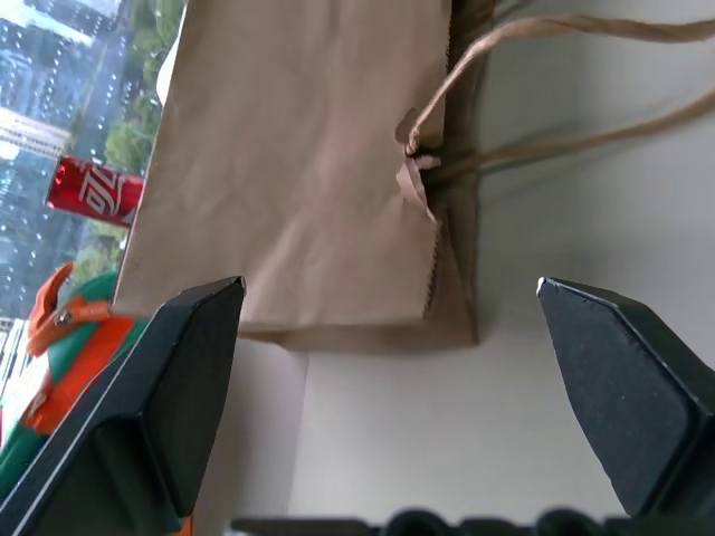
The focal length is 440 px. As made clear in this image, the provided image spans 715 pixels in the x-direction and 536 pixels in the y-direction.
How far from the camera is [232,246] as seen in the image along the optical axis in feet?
0.62

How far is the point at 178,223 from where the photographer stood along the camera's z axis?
0.678 feet

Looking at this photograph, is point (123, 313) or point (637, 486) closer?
point (637, 486)

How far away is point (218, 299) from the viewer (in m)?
0.09

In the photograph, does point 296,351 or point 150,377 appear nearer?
point 150,377

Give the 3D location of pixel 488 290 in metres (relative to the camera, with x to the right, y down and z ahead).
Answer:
(0.047, 0.007, 0.154)

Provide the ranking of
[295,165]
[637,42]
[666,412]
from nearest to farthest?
1. [666,412]
2. [637,42]
3. [295,165]

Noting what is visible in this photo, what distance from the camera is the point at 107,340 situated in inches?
11.63

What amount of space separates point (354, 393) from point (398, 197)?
3.57 inches

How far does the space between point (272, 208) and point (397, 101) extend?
6.7 cm

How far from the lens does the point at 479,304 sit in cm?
15.5

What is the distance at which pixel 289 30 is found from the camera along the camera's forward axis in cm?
21.1

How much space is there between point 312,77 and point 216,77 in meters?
0.06

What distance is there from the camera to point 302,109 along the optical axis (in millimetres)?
194

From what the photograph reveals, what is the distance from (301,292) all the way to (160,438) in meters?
0.10

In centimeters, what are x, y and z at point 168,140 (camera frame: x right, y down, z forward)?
(-9.7, -6.8, 22.6)

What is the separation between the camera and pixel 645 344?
0.223 ft

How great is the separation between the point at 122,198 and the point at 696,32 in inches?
16.47

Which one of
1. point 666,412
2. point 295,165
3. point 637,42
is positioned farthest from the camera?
point 295,165

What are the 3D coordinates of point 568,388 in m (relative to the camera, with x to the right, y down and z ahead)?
(0.044, 0.024, 0.090)

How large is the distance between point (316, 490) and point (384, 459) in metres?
0.05

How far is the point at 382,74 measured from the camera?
17.8 cm
